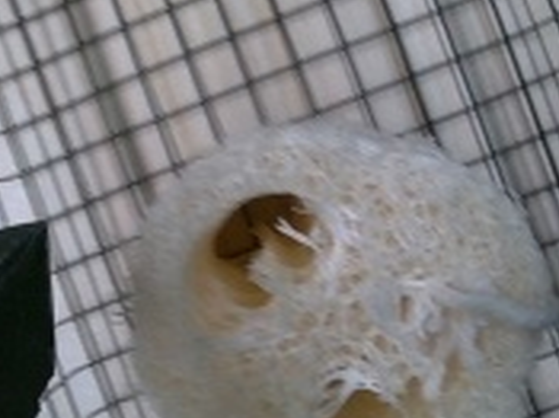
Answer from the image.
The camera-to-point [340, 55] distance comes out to 18 centimeters.
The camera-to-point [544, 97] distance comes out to 18 centimeters.
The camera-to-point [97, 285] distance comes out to 18 centimeters.
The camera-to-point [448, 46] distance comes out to 18 centimeters.
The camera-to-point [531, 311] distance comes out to 9 centimeters.
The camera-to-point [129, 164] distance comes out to 18 centimeters.
